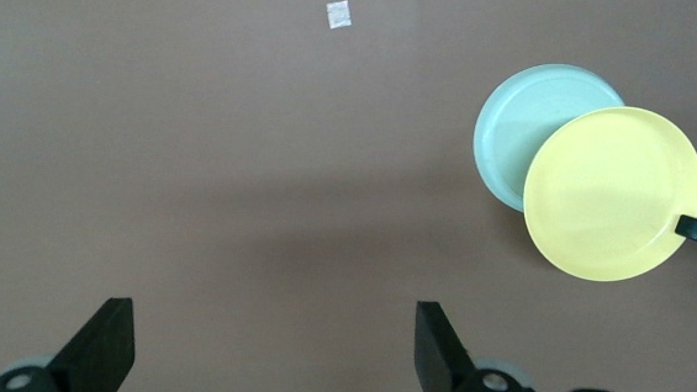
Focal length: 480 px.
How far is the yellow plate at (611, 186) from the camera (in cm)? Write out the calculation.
Actual span ≈ 17.9 cm
Opposite edges: (610, 109), (610, 280)
Span in pixels = 280 - 109 = 171 px
Depth = focal length * actual span / span in pixels = 480 * 17.9 / 171 = 50.2 cm
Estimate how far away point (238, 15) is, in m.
0.56
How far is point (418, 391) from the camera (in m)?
0.60
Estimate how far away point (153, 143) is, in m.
0.59
